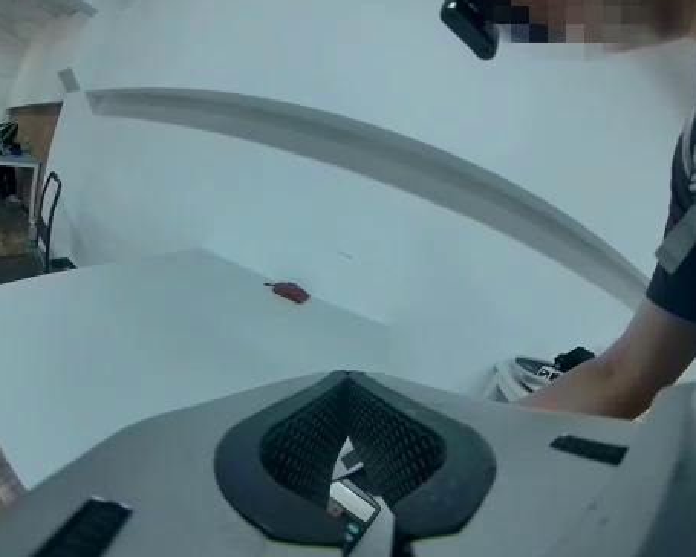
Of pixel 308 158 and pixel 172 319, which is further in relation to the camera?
pixel 308 158

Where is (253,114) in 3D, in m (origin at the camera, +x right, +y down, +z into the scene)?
(-0.405, -0.705, 0.807)

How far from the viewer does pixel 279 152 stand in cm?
83.9

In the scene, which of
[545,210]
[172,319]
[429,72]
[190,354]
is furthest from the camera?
[545,210]

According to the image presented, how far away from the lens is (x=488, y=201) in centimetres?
77.2

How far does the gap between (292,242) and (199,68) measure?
0.892 meters

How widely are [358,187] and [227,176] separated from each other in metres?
0.587

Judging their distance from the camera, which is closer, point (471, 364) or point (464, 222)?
point (464, 222)

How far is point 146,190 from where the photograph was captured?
3.112 feet

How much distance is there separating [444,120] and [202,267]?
1.019m

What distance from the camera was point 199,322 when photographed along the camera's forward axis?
1.775 feet

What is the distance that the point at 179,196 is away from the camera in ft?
3.065

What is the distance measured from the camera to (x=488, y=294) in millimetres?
857

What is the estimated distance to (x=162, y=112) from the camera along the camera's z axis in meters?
0.842

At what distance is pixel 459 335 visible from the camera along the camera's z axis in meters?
0.913

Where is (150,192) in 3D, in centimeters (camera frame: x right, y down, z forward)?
(-105.5, -44.9, 94.7)

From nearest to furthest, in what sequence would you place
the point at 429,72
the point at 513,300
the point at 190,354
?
1. the point at 190,354
2. the point at 429,72
3. the point at 513,300

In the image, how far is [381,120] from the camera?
64.8cm

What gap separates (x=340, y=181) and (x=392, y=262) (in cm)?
37.3

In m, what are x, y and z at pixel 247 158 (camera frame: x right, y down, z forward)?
(-0.431, -0.512, 0.859)

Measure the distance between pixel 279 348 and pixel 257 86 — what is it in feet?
2.995

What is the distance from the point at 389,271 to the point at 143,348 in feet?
2.632

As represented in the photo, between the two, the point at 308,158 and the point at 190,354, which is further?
the point at 308,158
